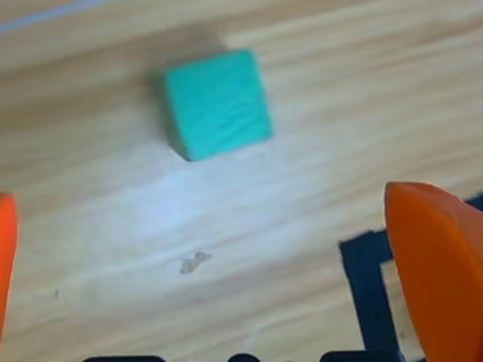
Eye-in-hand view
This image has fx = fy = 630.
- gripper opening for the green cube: 0.046 m
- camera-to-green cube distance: 0.270 m
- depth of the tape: 0.339 m
